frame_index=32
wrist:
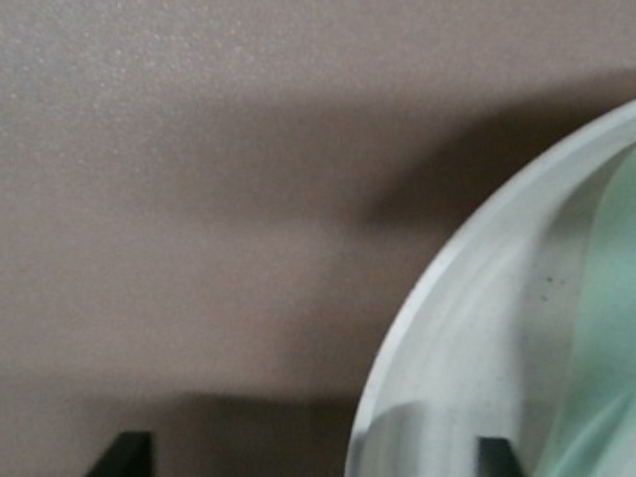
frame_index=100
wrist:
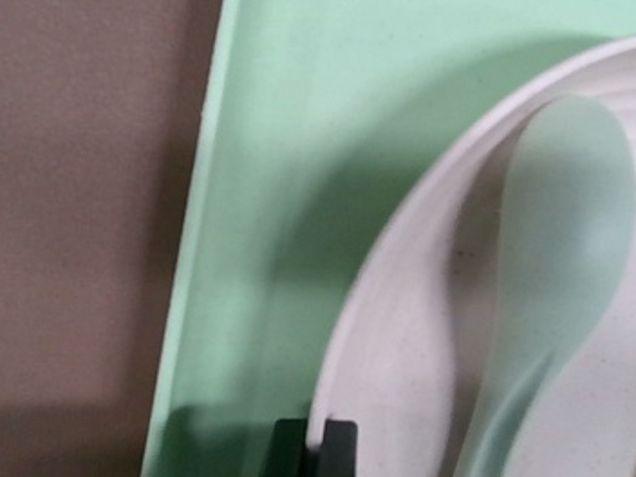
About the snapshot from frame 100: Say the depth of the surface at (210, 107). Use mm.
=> 139
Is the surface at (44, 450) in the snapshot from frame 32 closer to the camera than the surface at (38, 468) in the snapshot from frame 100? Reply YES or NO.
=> NO.
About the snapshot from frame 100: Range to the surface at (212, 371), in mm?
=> 158
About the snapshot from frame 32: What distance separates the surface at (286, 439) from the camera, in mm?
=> 178
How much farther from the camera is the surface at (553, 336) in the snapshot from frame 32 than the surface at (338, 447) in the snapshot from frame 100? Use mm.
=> 24
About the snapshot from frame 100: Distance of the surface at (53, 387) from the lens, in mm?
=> 152
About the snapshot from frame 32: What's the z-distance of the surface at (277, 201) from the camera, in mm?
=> 167
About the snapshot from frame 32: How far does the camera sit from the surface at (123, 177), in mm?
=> 166
